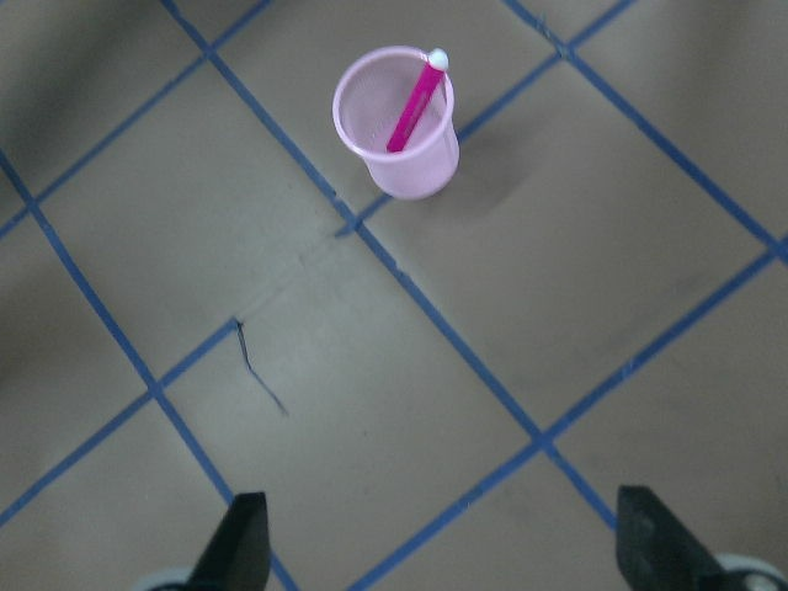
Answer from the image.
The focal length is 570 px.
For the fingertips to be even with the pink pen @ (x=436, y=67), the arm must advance 25.0 cm.
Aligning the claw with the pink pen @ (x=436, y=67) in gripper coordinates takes 1.4 cm right and 18.6 cm up.
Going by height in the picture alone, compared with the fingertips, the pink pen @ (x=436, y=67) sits higher.
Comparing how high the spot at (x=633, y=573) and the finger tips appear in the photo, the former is lower.
